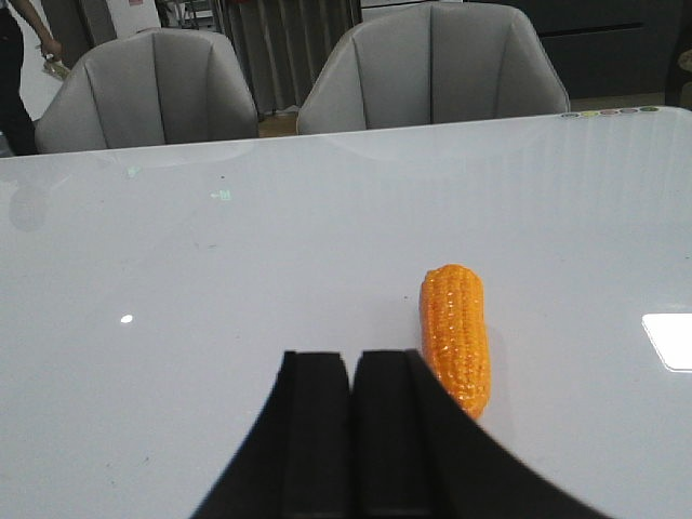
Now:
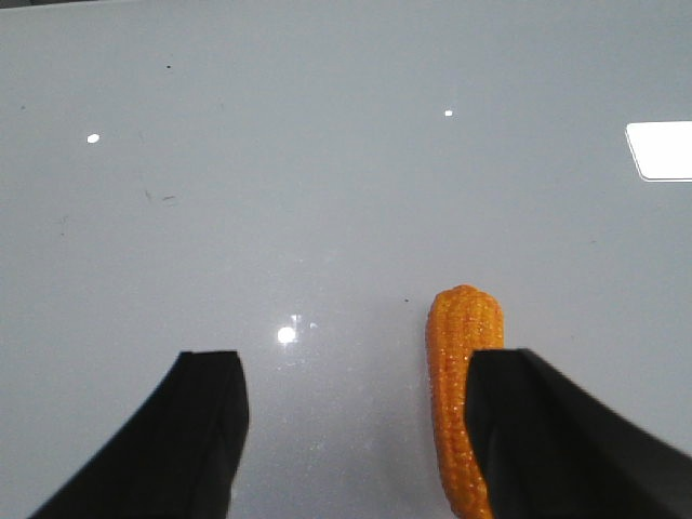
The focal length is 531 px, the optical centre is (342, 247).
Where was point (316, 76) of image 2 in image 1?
[338, 176]
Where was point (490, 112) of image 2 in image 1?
[477, 192]
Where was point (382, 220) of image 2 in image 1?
[387, 251]
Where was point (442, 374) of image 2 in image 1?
[430, 311]
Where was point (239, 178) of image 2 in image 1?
[271, 232]
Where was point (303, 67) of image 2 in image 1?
[328, 172]
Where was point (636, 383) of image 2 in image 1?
[602, 340]
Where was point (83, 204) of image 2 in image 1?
[143, 250]
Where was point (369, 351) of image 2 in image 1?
[372, 327]
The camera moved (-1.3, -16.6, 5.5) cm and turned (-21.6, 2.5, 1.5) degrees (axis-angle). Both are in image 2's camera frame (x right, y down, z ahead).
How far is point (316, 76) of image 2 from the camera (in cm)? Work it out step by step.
Match in image 1: (338, 176)
Lens distortion: small
With the camera's turn undone = (338, 176) rotated by (21.6, -2.5, -1.5) degrees = (307, -50)
Disparity in y = -50 - 76 = -126 px
Pixels from centre = -50 - 247 = -297 px
Depth = (focal length · move down - pixels from centre · move ahead) / disparity = (531 · (-16.6) - (-297) · 5.5) / (-126) = (-8814.6 - (-1633.5)) / (-126) = -7181.1 / (-126) = 57.0 cm
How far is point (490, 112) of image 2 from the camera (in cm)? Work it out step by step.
Match in image 1: (477, 192)
Lens distortion: small
With the camera's turn undone = (477, 192) rotated by (21.6, -2.5, -1.5) degrees = (463, -32)
Disparity in y = -32 - 112 = -144 px
Pixels from centre = -32 - 247 = -279 px
Depth = (focal length · move down - pixels from centre · move ahead) / disparity = (531 · (-16.6) - (-279) · 5.5) / (-144) = (-8814.6 - (-1534.5)) / (-144) = -7280.1 / (-144) = 50.6 cm
